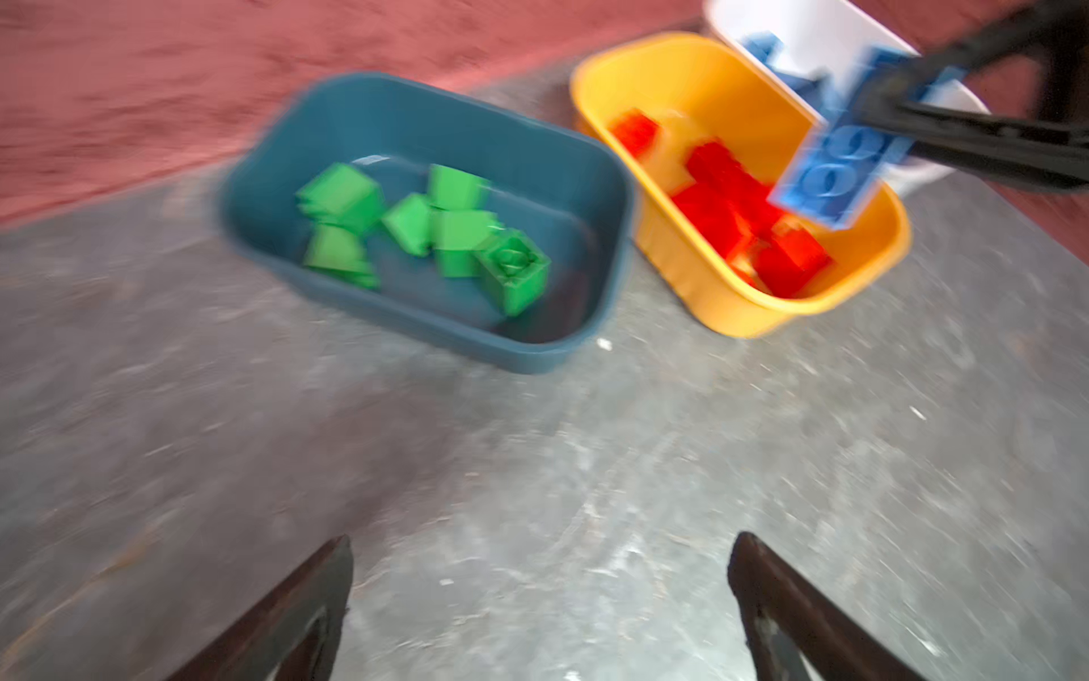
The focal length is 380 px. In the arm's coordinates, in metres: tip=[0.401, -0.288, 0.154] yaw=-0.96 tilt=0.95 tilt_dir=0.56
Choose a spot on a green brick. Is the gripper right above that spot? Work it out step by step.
Green brick: at (512, 261)
Where the gripper would land: (518, 555)
Offset right in the image ≈ -0.007 m
Offset up in the image ≈ 0.164 m
Image right, in the arm's axes = (cos(yaw), sin(yaw)) = (cos(-0.96), sin(-0.96)) = (0.574, -0.819)
Image up, in the arm's axes = (-sin(yaw), cos(yaw)) = (0.819, 0.574)
Move = offset right * image right + offset up * image up = -0.007 * (0.574, -0.819) + 0.164 * (0.819, 0.574) = (0.130, 0.100) m
Target = tip + move = (0.401, -0.288) + (0.130, 0.100) = (0.531, -0.188) m
Distance to move = sqrt(0.130^2 + 0.100^2) = 0.164 m
Lined up (within 0.02 m)? 0.164 >= 0.02, so no
